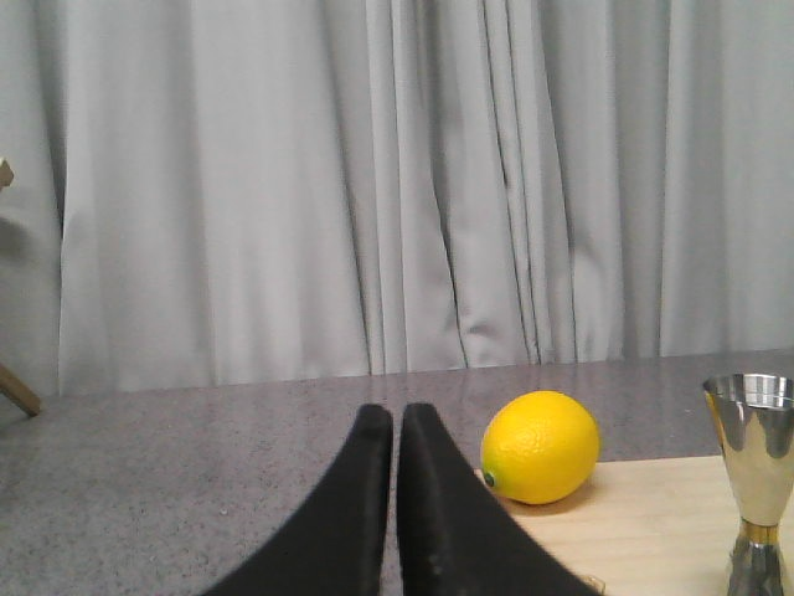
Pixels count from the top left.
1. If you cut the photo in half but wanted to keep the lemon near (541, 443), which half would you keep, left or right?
Right
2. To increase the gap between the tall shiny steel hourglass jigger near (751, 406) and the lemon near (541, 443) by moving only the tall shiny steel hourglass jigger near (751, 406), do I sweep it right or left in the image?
Right
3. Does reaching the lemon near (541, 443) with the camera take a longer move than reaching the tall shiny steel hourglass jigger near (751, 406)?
Yes
